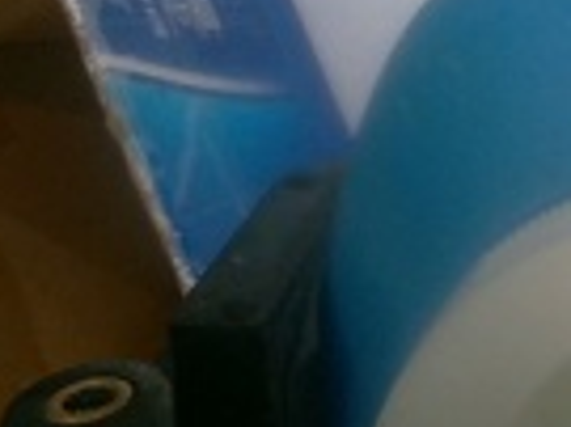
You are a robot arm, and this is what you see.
Report the depth value at the spot at (200,217).
A: 253 mm B: 146 mm
A
How far does the camera sit from the spot at (357,95)?
A: 389 mm B: 2110 mm C: 1200 mm D: 683 mm
A
Depth reading at the spot at (323,86)?
A: 382 mm B: 713 mm C: 204 mm D: 1333 mm
A
In the actual world, the spot at (200,217) is how far from the spot at (48,205)?
A: 71 mm B: 125 mm
B
Please identify which of the spot at (137,399) and the spot at (357,23) is nearest the camera.
A: the spot at (137,399) B: the spot at (357,23)
A
